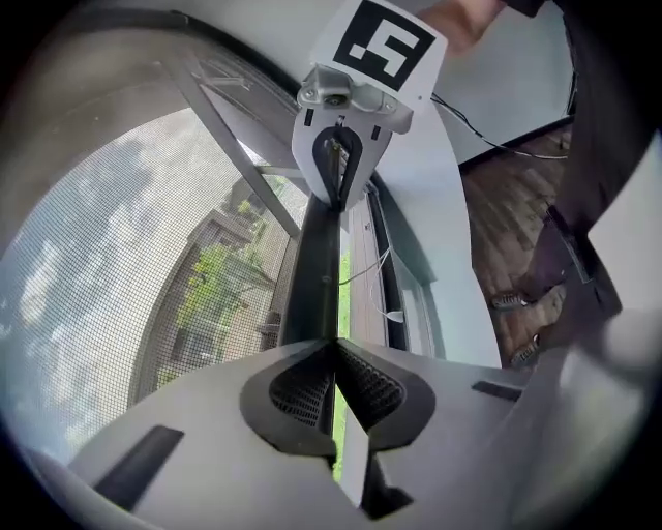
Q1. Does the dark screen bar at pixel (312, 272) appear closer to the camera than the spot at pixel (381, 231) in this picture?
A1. Yes

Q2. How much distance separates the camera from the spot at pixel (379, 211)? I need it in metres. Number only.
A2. 0.42

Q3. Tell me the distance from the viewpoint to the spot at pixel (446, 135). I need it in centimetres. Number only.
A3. 32

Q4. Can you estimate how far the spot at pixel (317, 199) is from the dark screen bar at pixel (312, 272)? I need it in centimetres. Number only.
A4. 8

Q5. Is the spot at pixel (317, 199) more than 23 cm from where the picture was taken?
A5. No

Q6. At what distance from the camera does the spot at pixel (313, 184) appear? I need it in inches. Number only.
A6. 6

